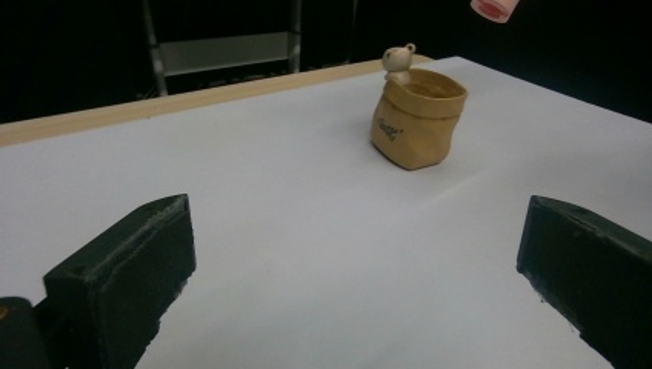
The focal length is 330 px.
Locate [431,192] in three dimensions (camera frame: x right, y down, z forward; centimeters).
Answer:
(9.7, 0.8, 30.8)

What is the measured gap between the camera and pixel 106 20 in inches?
45.81

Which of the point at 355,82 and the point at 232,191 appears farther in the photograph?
the point at 355,82

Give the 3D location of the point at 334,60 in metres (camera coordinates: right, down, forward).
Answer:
(0.053, -0.792, 2.133)

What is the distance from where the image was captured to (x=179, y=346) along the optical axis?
0.180m

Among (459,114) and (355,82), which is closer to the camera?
(459,114)

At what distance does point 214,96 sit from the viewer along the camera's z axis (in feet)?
1.571

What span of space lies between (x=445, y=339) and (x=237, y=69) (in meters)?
1.878

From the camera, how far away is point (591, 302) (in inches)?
2.60

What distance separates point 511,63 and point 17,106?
5.095 feet

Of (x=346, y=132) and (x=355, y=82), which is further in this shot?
(x=355, y=82)

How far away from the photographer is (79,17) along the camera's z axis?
3.670 ft

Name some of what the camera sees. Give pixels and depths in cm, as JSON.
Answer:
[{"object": "white tabletop", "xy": [308, 231], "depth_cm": 25.7}, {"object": "tan sack-shaped pot", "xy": [417, 116], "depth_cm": 29.6}]

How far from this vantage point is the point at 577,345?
0.203 meters

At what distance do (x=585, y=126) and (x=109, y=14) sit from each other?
142.1cm

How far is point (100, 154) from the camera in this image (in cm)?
30.7

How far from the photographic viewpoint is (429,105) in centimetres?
28.8

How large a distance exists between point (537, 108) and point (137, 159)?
532 millimetres
